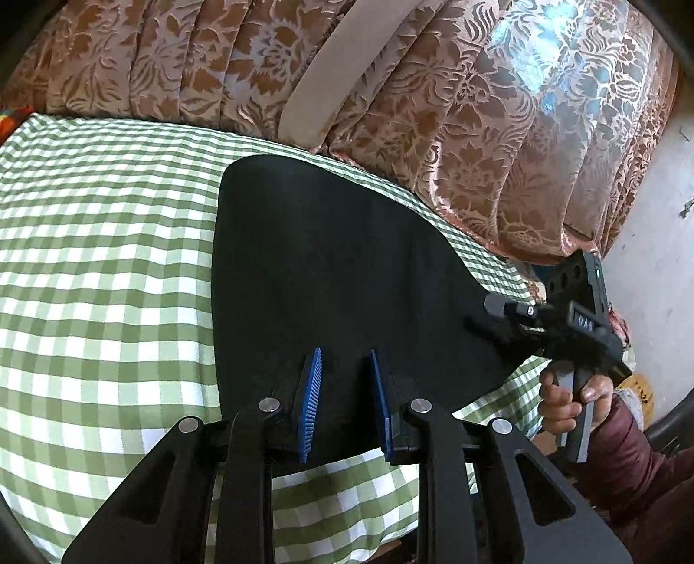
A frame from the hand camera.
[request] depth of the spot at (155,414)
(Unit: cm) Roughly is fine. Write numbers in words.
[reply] Eleven centimetres.
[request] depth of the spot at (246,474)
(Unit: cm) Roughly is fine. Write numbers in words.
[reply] Five centimetres.
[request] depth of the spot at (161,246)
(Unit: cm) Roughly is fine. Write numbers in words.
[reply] Eighteen centimetres.
